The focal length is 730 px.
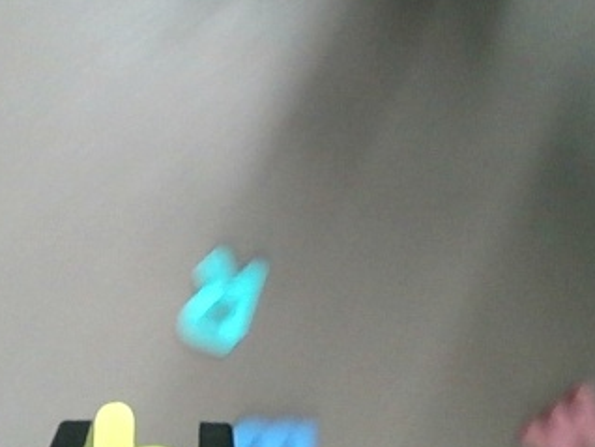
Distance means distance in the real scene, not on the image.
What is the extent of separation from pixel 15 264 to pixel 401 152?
0.170m

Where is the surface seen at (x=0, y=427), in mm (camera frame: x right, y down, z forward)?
(-118, 81, 275)

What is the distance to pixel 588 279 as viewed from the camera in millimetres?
341

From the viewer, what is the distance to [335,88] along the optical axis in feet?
1.046

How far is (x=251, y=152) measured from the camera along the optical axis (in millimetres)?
308

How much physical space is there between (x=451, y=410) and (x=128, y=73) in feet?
0.649

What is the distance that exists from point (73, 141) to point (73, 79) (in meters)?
0.026

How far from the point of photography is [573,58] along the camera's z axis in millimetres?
347

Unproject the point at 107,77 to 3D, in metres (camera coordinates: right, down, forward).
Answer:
(-0.080, -0.061, 0.295)

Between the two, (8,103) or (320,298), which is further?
(320,298)

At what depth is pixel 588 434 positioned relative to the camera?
1.085 ft

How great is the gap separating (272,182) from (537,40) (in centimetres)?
13.9

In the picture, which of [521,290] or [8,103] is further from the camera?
[521,290]

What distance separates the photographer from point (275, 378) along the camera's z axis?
304 mm

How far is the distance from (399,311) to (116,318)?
0.392ft

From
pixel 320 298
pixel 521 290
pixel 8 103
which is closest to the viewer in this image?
pixel 8 103

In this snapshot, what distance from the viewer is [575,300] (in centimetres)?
33.9

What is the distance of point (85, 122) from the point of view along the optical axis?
0.956ft

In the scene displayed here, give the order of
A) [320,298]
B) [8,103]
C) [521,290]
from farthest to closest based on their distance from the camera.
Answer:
[521,290], [320,298], [8,103]

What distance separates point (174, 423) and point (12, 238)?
0.100 m

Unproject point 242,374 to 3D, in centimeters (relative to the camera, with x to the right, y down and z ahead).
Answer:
(-2.3, 6.3, 30.0)

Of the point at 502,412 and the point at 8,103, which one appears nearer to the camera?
the point at 8,103

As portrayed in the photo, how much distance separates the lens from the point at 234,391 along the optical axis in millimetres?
299
